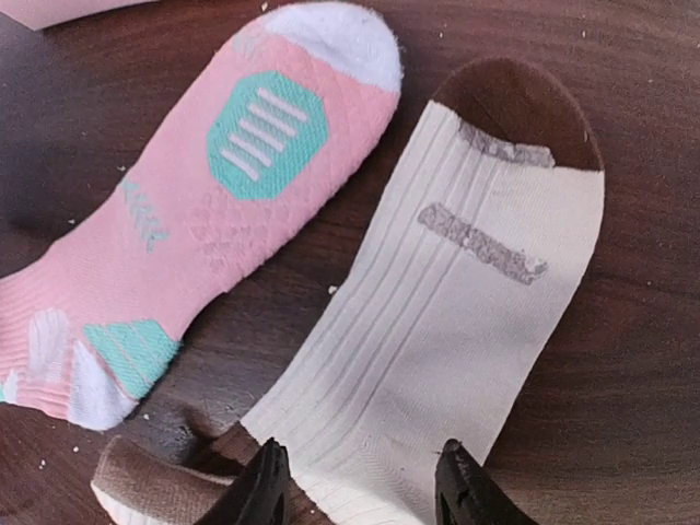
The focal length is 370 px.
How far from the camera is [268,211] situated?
0.132m

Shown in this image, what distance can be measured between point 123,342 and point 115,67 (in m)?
0.171

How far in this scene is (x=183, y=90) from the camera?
16.2 cm

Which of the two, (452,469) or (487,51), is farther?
(487,51)

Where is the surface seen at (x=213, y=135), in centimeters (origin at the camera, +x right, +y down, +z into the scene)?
(-5.6, -5.0, 13.4)

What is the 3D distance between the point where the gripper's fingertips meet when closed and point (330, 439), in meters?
0.037

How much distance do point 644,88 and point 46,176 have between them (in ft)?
1.110

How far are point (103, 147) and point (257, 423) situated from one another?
0.169 m

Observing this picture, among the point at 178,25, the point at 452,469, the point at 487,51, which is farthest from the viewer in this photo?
the point at 178,25

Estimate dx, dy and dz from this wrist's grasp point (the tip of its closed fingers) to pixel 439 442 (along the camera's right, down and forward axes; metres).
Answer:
(0.028, 0.010, 0.027)

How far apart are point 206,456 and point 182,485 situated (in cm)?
2.6

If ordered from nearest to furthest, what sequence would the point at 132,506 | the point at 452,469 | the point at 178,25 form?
the point at 452,469, the point at 132,506, the point at 178,25

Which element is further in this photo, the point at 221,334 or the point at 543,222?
the point at 221,334

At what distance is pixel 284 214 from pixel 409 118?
61 millimetres

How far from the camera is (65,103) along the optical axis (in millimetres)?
186

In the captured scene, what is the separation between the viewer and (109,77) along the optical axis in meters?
0.178

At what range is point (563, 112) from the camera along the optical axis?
10.5 cm

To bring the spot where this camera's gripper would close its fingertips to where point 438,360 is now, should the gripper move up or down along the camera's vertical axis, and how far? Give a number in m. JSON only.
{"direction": "up", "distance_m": 0.020}

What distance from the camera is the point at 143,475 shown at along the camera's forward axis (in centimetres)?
10.7

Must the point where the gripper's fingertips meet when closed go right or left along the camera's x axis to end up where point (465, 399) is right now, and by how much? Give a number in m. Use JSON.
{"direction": "right", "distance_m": 0.037}

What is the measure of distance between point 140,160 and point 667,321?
239mm

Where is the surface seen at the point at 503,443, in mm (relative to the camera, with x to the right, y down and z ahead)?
(54, 66, 116)

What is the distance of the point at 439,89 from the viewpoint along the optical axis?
12.4 cm

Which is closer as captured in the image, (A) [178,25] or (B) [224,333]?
(B) [224,333]

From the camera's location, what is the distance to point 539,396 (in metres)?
0.116

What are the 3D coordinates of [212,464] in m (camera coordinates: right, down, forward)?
(-0.061, 0.088, 0.135)

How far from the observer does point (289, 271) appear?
13.8cm
